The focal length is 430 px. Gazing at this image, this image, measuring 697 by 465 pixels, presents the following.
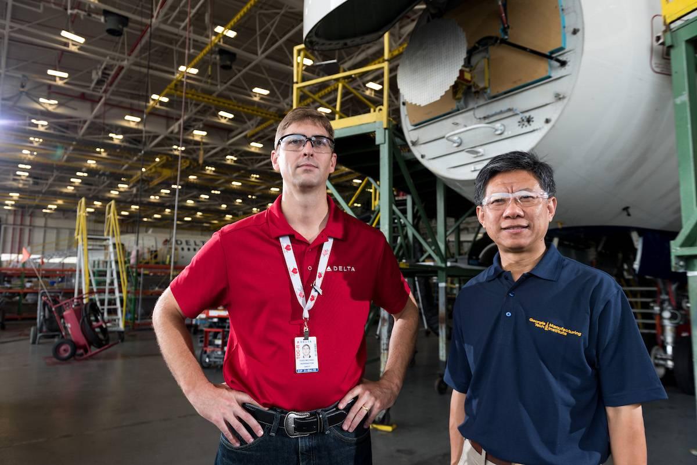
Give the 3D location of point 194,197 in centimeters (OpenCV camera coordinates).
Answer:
(-1263, -287, 3525)

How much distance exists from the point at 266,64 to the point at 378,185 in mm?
10026

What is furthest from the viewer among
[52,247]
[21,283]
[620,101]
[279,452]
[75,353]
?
[52,247]

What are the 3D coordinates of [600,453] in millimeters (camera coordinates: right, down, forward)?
(856, 751, 1458)

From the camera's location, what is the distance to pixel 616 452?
4.65ft

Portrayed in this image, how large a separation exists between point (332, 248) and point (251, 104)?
67.4 ft

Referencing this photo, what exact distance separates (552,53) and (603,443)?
3.37 metres

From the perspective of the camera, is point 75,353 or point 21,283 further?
point 21,283

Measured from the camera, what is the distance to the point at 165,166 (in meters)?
24.2

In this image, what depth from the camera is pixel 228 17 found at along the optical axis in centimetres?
1488

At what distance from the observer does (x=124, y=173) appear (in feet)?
91.0

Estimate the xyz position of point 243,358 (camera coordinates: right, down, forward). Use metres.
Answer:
(-0.43, 0.51, 1.74)

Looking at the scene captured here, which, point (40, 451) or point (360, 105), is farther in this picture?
point (360, 105)

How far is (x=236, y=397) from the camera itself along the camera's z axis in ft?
5.26

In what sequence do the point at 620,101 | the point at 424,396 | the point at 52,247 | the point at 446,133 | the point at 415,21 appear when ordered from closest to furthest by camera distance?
the point at 620,101
the point at 446,133
the point at 424,396
the point at 415,21
the point at 52,247

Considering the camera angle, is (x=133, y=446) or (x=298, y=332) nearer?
(x=298, y=332)

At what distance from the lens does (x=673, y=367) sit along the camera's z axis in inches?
232

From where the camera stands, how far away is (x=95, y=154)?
23.6 metres

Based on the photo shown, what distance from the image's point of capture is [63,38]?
1420 cm

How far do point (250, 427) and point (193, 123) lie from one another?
72.6 ft

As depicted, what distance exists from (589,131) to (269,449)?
360 cm

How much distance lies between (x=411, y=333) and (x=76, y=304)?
9995 mm

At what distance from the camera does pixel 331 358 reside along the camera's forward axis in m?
1.71
